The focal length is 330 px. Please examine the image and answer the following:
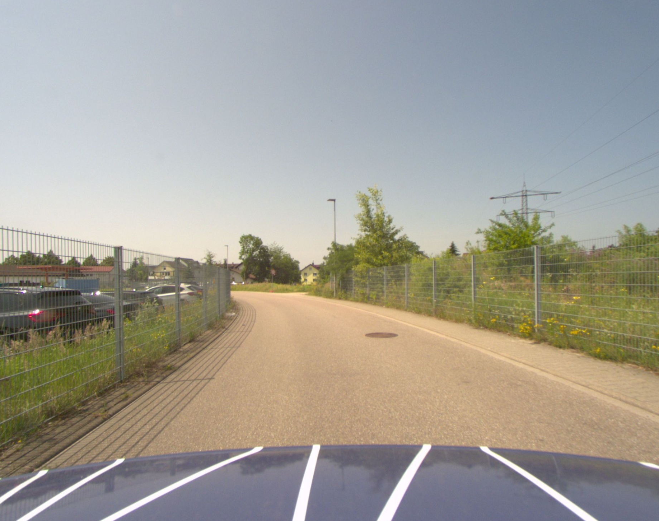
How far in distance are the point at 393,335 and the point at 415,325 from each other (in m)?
2.05

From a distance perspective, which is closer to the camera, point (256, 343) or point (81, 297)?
point (81, 297)

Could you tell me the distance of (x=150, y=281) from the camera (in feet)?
19.6

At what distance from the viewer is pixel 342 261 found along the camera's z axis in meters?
23.1

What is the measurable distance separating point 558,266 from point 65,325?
21262 millimetres

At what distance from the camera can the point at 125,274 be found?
5.11m

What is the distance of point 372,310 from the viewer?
16.5 m

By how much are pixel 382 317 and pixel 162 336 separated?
29.1 feet

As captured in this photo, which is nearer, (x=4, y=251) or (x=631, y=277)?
(x=4, y=251)

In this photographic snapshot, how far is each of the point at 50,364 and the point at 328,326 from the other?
8419mm

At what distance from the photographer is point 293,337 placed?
9.30 m

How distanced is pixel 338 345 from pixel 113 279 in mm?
5196

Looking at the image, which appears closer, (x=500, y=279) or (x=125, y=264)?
(x=125, y=264)

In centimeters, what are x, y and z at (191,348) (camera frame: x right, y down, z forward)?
(-346, 219, 795)

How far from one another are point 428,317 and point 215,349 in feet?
26.1

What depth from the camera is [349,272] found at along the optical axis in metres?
23.3

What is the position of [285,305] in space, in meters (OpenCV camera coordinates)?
(-2.92, 2.94, 21.36)

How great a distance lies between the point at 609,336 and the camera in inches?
262

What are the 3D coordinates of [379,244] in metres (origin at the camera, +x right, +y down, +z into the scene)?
(3.01, -0.94, 19.78)

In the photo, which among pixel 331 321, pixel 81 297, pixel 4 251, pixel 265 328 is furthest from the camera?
pixel 331 321

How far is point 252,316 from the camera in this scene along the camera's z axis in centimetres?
1510

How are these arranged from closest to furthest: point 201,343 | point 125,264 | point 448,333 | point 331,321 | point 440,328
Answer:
point 125,264, point 201,343, point 448,333, point 440,328, point 331,321

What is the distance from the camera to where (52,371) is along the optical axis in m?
3.65
